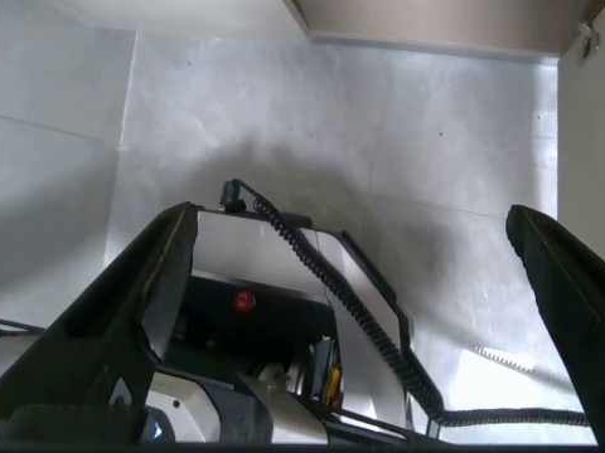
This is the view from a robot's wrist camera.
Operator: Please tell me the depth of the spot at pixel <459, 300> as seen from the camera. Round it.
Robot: 72 centimeters
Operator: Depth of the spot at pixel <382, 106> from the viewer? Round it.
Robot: 75 centimeters
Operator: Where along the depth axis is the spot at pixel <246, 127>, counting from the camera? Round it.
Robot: 83 centimeters
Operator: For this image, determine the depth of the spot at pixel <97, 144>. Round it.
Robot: 86 centimeters
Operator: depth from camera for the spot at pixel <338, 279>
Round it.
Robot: 54 centimeters
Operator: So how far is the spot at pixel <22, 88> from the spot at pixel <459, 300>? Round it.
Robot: 81 centimeters
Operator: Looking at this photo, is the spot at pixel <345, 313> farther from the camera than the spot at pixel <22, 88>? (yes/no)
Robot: no
